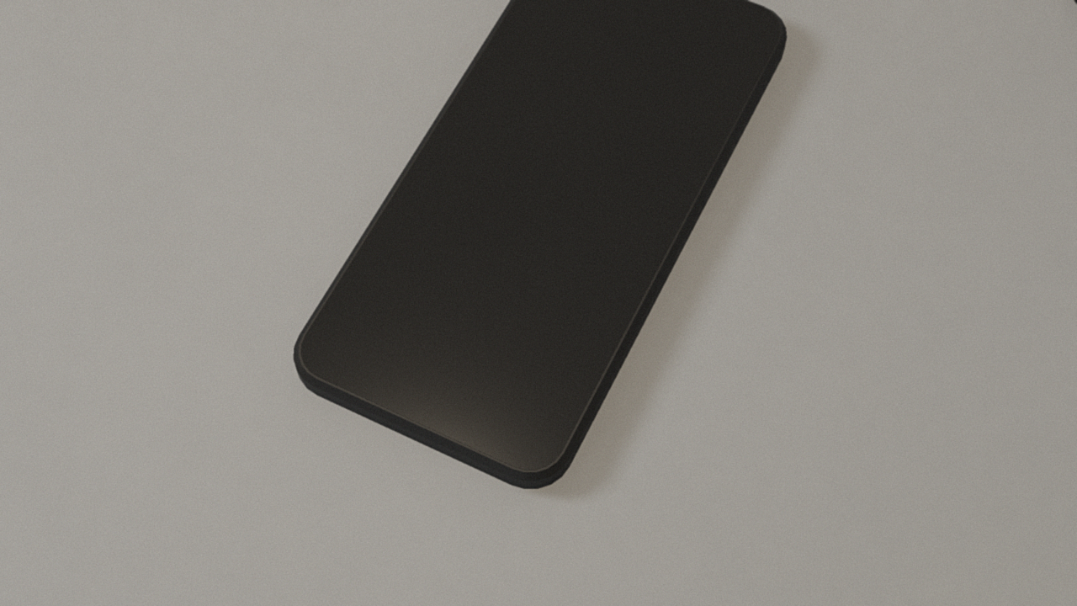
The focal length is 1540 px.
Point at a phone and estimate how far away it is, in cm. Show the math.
Pixel: (539, 226)
Endpoints: (422, 139), (672, 269)
Apparent size = sqrt((672 - 422)^2 + (269 - 139)^2) = 282 px
True size ≈ 7.1 cm
Depth = focal length * true size / apparent size = 1540 * 7.1 / 282 = 38.8 cm
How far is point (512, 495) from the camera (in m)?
0.35
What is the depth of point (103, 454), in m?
0.35
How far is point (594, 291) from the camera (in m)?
0.36
